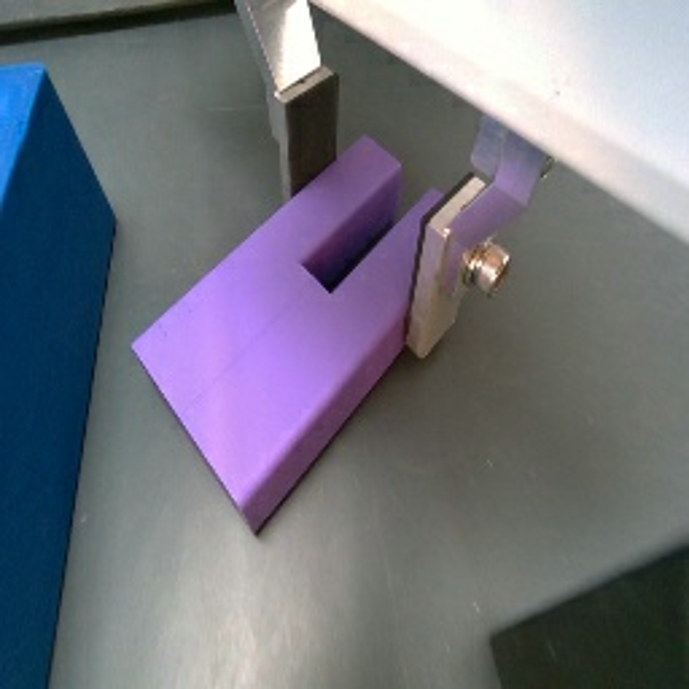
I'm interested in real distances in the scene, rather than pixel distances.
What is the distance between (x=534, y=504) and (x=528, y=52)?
9.4 centimetres

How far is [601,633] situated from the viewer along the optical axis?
6.3 cm

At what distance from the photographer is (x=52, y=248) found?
12.5 centimetres

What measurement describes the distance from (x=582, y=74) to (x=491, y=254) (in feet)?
0.188

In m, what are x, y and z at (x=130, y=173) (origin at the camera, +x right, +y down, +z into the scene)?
(-0.090, -0.057, 0.183)

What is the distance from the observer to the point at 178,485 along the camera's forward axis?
125 mm

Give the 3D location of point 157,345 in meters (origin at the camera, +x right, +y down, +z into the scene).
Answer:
(-0.056, 0.000, 0.131)

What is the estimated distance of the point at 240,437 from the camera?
0.390 ft

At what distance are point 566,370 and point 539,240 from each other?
0.145 ft

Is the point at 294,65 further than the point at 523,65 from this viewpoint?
Yes

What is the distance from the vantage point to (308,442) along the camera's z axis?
0.123 m

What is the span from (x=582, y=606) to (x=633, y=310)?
0.114 metres

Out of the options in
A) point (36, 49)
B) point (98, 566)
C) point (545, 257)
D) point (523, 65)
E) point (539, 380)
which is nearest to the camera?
point (523, 65)

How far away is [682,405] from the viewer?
0.440 feet

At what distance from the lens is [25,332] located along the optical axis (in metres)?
0.110

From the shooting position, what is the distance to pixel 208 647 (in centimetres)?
10.8

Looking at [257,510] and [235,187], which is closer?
[257,510]

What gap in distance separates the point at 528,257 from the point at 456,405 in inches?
2.31

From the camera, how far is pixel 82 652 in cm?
10.7

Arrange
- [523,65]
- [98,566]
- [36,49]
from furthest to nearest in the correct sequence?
[36,49], [98,566], [523,65]

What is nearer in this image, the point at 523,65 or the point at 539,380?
the point at 523,65

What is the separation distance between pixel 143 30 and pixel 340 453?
21.5 cm

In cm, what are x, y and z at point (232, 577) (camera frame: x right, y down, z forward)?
(-2.8, 4.7, 11.5)
